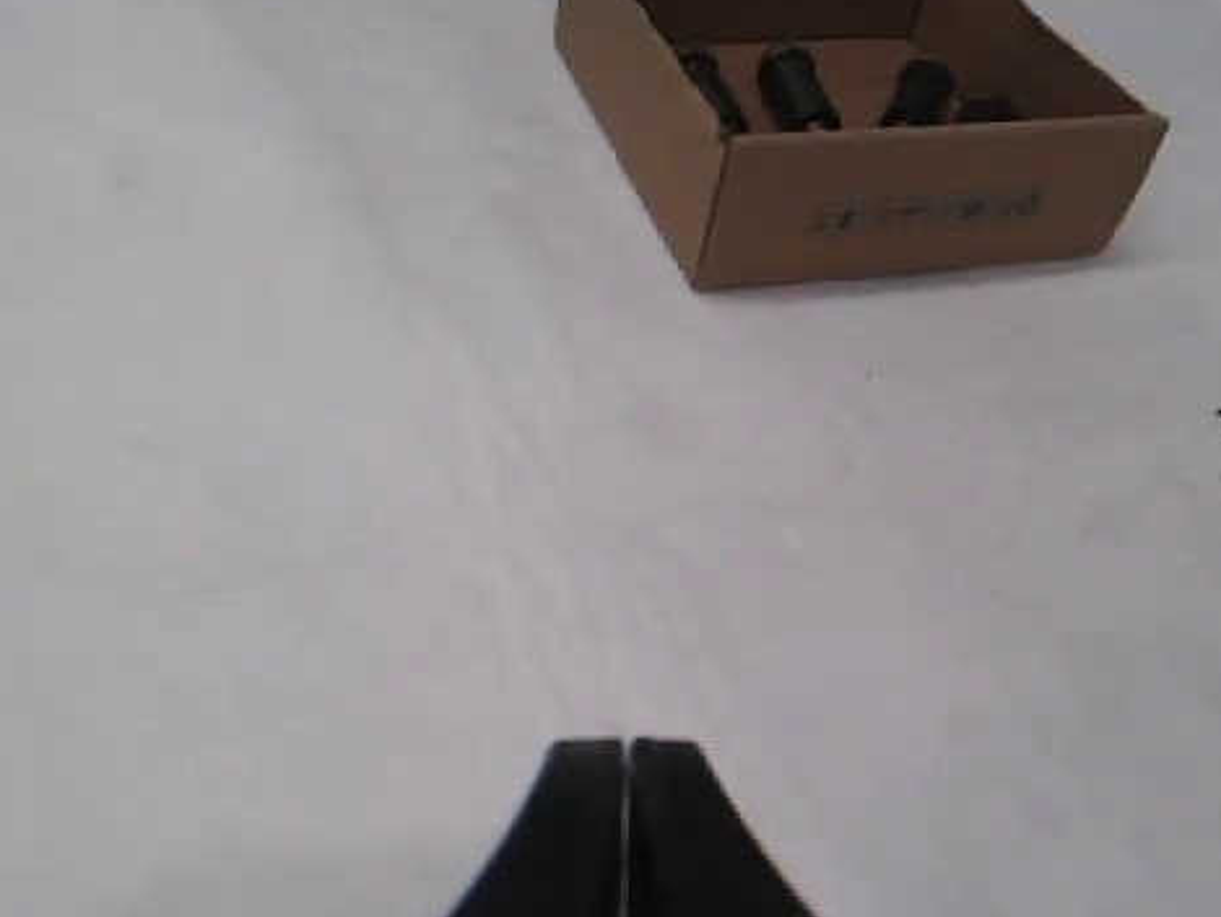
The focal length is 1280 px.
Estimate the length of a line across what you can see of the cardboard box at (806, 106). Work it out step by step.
True span ≈ 18.6 cm
Edges: (591, 106), (1144, 106)
Apparent span = 1144 − 591 = 553 px
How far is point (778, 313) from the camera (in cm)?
40.4
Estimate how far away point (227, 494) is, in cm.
31.9
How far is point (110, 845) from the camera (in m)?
0.25
